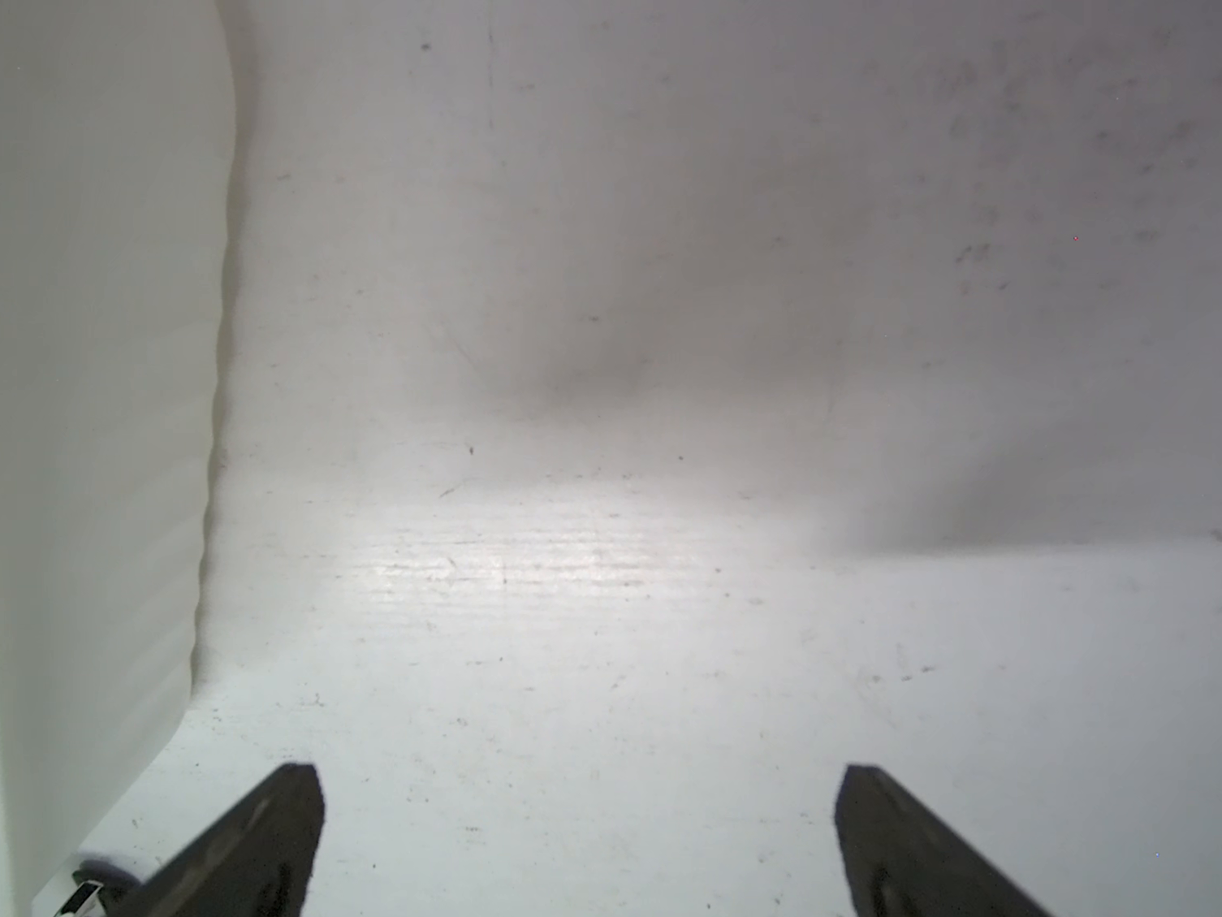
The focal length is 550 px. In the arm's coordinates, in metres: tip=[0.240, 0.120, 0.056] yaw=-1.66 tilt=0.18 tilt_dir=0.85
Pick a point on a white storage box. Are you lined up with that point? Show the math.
White storage box: pixel (88, 566)
Where the gripper would land: (594, 619)
Error right in the picture ≈ -0.099 m
Error up in the picture ≈ 0.027 m
Picture right, in the arm's axes = (cos(yaw), sin(yaw)) = (cos(-1.66), sin(-1.66)) = (-0.089, -0.996)
Picture up, in the arm's axes = (-sin(yaw), cos(yaw)) = (0.996, -0.089)
Move = error right × picture right + error up × picture up = -0.099 × (-0.089, -0.996) + 0.027 × (0.996, -0.089) = (0.036, 0.096) m
Target = tip + move = (0.240, 0.120) + (0.036, 0.096) = (0.276, 0.216) m
Length of the move = √(0.036² + 0.096²) = 0.103 m
Lined up (within 0.02 m)? 0.103 ≥ 0.02, so no
